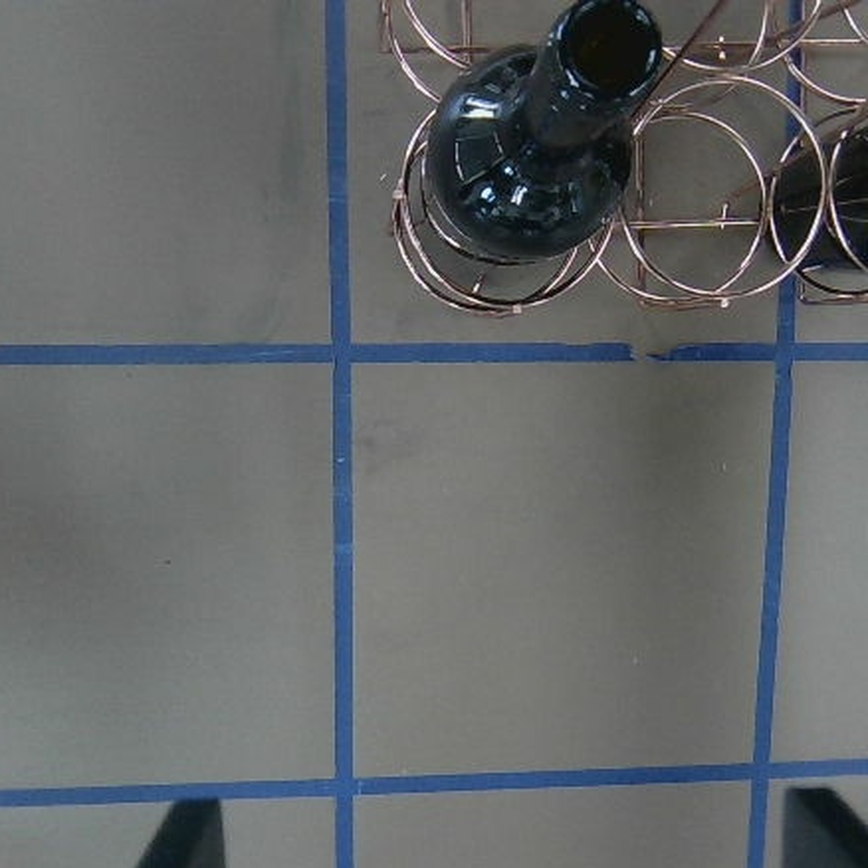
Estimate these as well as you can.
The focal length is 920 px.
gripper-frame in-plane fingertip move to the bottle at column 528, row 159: right by 2 centimeters; up by 14 centimeters
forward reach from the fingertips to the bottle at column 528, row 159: 14 centimeters
